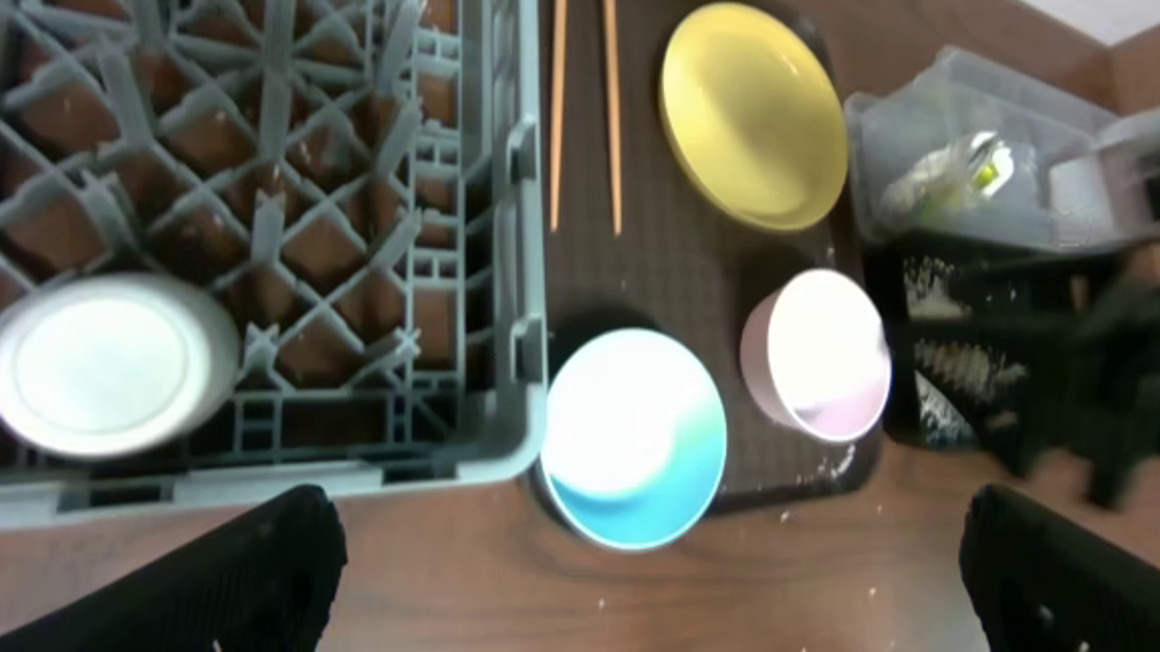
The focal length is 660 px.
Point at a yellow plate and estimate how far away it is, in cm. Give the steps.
Location: (755, 134)
Edges: (694, 13), (811, 223)
Apparent size = √((811 − 694)² + (223 − 13)²) = 240 px
True size ≈ 18.5 cm
Depth = focal length × true size ÷ apparent size = 660 × 18.5 ÷ 240 = 50.9 cm
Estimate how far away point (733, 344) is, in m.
0.472
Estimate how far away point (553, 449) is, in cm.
38.5
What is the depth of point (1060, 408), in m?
0.230
